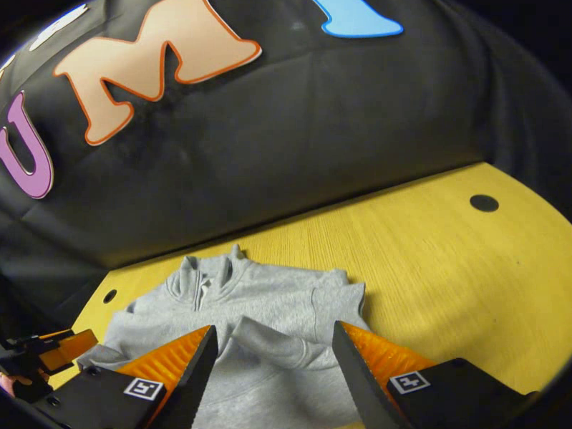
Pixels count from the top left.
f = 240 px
measured depth of point (200, 178) - 373 millimetres
measured depth of the table at (459, 269) - 211 millimetres
measured depth of point (136, 82) - 267 millimetres
measured depth of point (399, 187) - 396 millimetres
measured depth of point (389, 204) - 366 millimetres
measured depth of point (119, 329) - 263 millimetres
